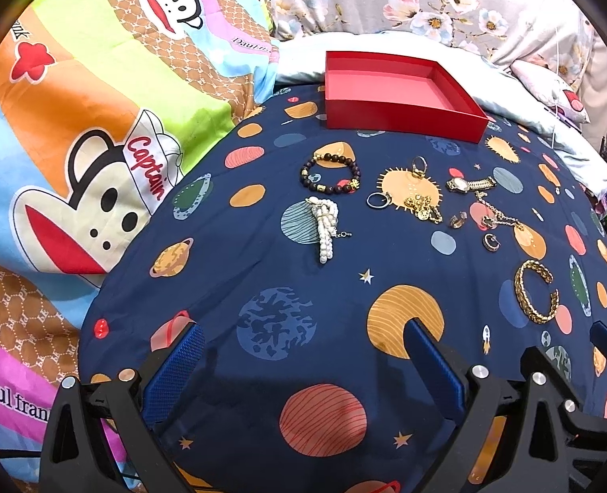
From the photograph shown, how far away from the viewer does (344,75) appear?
404mm

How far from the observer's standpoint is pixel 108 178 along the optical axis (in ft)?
0.639

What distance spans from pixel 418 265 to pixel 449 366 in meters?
0.113

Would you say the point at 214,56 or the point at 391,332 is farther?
the point at 214,56

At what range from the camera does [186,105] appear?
269 mm

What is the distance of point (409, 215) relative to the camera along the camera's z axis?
0.672 ft

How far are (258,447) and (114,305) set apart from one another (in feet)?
0.548

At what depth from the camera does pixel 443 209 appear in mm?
207

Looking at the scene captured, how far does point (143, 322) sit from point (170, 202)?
0.142 metres

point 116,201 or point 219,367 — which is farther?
point 116,201

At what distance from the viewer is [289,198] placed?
22.5 cm

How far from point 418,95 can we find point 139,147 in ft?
1.495

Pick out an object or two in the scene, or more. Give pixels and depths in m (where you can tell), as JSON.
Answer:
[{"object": "silver ring", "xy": [376, 200]}, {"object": "bundled pearl strand", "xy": [326, 228]}, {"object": "open red box", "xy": [397, 115], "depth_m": 0.273}, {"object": "dark bead bracelet", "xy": [330, 173]}, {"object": "small band", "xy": [457, 220]}]

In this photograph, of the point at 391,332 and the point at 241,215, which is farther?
the point at 241,215

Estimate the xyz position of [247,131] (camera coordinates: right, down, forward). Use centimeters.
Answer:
(-8.2, -17.0, 32.7)

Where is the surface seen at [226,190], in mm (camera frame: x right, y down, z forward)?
(-80, -59, 241)

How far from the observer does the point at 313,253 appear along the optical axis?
0.613ft

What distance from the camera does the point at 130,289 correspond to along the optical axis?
17.4cm
